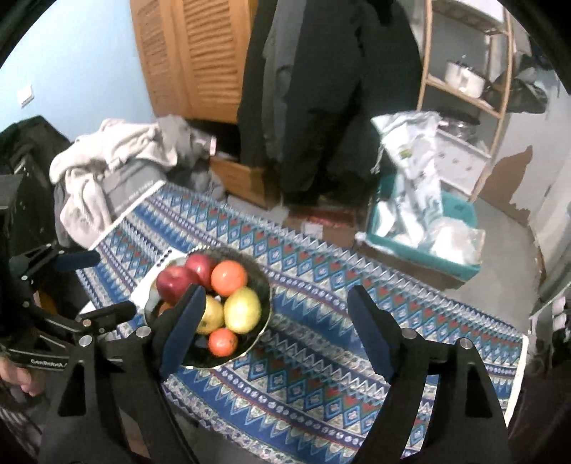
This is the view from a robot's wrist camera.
I wonder if pixel (446,197) is further away from the camera than pixel (378,398). Answer: Yes.
What is the distance between pixel (403,280) and pixel (378,398), measured point to point? I need it in cm. Answer: 22.6
Which of pixel (242,361) and pixel (422,183) is at the greater distance from the camera? Answer: pixel (422,183)
Is pixel (176,407) out past 10 cm from the camera? Answer: Yes.
